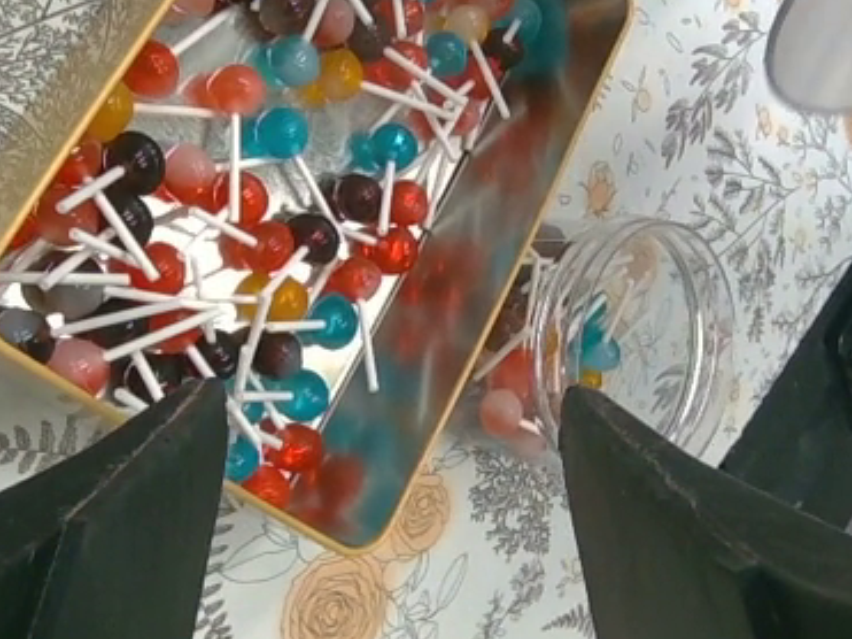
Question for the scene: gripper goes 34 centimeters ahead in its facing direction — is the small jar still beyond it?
No
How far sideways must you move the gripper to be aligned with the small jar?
Estimate: 9.6 centimeters to the right.
